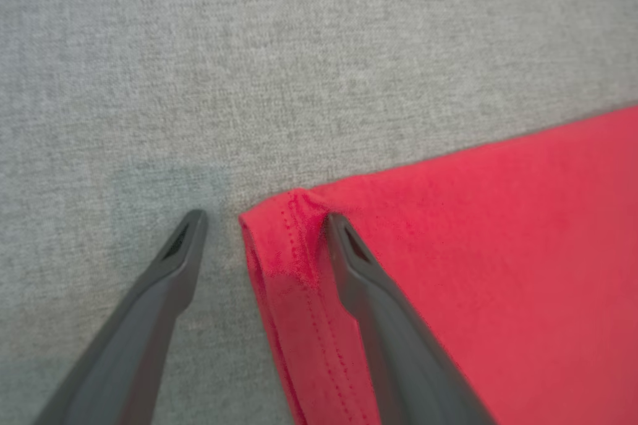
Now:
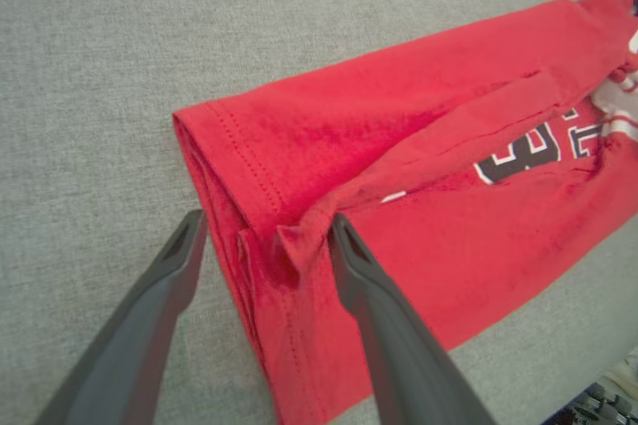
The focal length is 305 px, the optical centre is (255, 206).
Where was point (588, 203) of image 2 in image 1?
out of view
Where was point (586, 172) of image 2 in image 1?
out of view
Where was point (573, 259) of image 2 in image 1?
out of view
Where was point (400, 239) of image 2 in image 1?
out of view
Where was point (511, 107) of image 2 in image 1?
out of view
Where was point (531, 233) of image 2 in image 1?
out of view
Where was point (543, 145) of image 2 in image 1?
out of view
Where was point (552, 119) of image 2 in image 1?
out of view
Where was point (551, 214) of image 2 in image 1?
out of view
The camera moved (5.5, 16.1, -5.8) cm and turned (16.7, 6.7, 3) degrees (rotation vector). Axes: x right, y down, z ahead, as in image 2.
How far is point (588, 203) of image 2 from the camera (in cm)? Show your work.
In image 1: out of view, so can't triangulate
Depth by eye ≈ 17.2 cm
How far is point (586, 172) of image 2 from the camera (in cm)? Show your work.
In image 1: out of view, so can't triangulate
Depth by eye ≈ 17.8 cm
